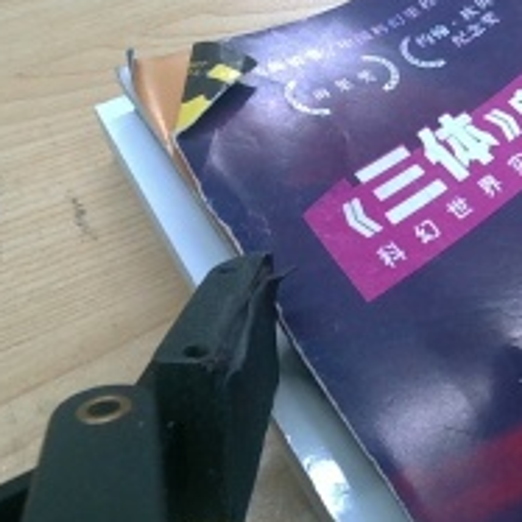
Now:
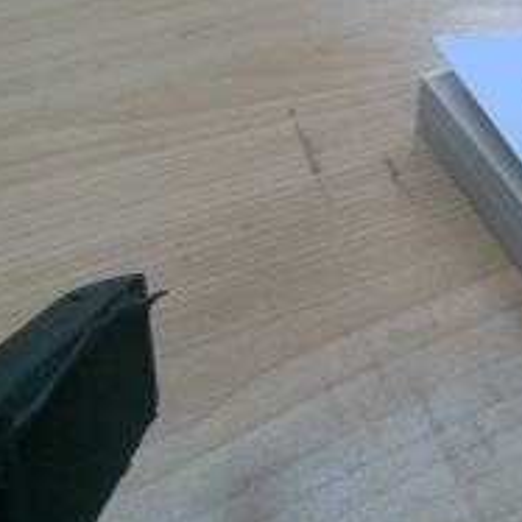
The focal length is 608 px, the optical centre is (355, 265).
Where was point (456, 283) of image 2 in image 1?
[127, 337]
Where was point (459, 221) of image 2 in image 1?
[143, 263]
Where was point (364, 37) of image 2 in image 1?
[75, 57]
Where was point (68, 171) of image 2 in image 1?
out of view
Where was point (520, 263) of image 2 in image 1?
hidden
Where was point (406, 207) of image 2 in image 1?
[85, 252]
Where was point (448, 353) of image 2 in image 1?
hidden
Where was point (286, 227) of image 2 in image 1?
out of view
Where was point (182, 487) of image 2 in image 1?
out of view
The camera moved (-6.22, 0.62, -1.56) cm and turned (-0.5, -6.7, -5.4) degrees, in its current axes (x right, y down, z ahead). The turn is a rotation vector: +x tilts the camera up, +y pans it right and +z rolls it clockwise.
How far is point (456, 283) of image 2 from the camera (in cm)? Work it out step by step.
In image 1: (127, 337)
Lens distortion: small
Corrected for the turn = (127, 337) rotated by (0.5, 6.7, 5.4) degrees = (200, 311)
Shift in x = 200 - 456 = -256 px
Pixels from centre = 200 - 355 = -155 px
Depth = (focal length * move right - pixels from centre * move ahead) / shift = (608 * (-6.22) - (-155) * (-1.56)) / (-256) = (-3781.76 - 241.8) / (-256) = -4023.56 / (-256) = 15.7 cm
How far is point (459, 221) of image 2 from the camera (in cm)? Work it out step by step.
In image 1: (143, 263)
Lens distortion: small
Corrected for the turn = (143, 263) rotated by (0.5, 6.7, 5.4) degrees = (221, 242)
Shift in x = 221 - 459 = -238 px
Pixels from centre = 221 - 355 = -134 px
Depth = (focal length * move right - pixels from centre * move ahead) / shift = (608 * (-6.22) - (-134) * (-1.56)) / (-238) = (-3781.76 - 209.04) / (-238) = -3990.8 / (-238) = 16.8 cm
